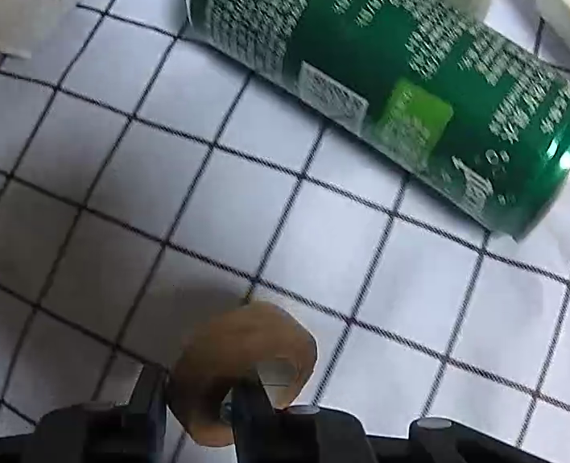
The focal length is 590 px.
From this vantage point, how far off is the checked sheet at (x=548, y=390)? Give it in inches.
Its depth is about 7.2 in.
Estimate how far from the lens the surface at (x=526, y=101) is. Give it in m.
That's 0.159 m.
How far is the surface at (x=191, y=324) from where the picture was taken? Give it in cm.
Around 19.8 cm.
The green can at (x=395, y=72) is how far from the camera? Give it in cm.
Around 17.0 cm.
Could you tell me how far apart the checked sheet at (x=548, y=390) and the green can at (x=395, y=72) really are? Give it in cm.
Looks like 11.5 cm.
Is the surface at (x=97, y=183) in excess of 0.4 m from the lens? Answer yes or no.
No
